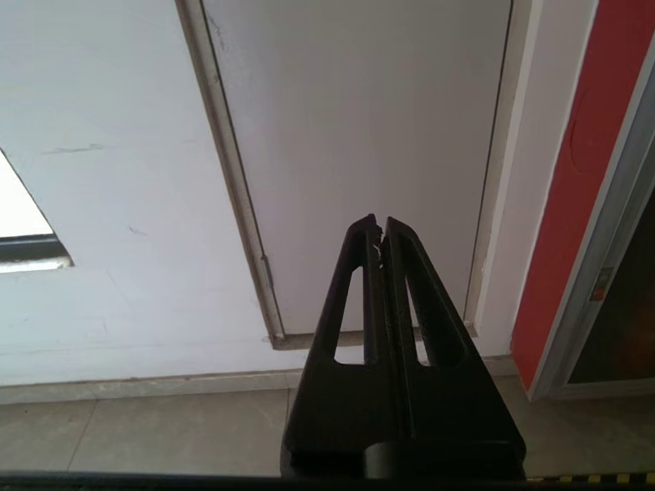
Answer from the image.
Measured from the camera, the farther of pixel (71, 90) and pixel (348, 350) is pixel (348, 350).
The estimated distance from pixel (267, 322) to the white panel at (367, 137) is 59.3cm.
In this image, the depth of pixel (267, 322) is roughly 122.2cm.
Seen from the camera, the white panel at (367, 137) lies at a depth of 88.5cm.
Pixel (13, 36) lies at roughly 76.0cm from the camera.
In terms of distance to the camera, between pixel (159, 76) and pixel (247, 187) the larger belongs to pixel (247, 187).
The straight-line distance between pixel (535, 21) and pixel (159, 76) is 64.6cm.
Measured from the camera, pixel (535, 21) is 72.0cm away.
